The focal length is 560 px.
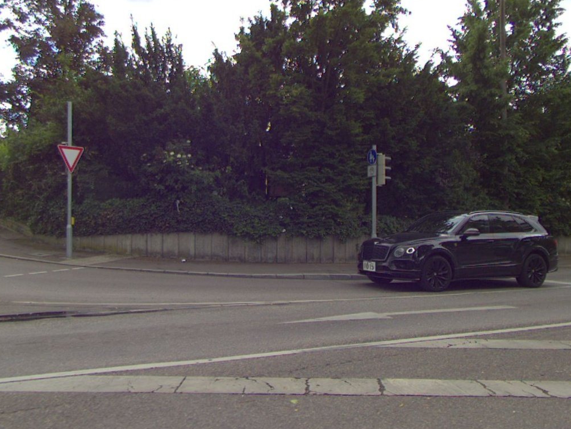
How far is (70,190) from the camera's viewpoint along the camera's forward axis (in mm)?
18038

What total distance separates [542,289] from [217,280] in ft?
21.9

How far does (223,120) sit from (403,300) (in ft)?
30.0

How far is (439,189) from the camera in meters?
20.1

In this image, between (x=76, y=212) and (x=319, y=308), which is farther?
(x=76, y=212)

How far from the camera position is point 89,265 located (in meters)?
13.0

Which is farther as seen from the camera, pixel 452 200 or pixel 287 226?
pixel 452 200

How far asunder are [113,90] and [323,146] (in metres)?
6.55

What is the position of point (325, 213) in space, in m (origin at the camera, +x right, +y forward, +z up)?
(1.15, 17.39, 0.02)

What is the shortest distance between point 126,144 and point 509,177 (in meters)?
14.4

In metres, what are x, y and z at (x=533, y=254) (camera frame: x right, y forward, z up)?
(5.79, 14.17, -0.92)

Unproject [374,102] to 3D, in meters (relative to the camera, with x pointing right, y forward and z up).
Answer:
(2.76, 18.46, 3.43)

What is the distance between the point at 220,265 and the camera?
13.9 m

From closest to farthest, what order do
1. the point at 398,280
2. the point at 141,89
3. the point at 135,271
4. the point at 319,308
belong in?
the point at 319,308 < the point at 135,271 < the point at 398,280 < the point at 141,89

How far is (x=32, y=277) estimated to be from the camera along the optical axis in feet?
35.1

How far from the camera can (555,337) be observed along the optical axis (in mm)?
7261

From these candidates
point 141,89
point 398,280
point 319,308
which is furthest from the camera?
point 141,89

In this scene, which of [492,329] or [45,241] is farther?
[45,241]

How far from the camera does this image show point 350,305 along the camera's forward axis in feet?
29.9

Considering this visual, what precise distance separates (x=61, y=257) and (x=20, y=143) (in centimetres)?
685

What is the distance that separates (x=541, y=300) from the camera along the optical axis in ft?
35.3

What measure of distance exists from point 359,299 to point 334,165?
8.12 meters

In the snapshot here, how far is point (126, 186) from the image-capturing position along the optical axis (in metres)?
19.3
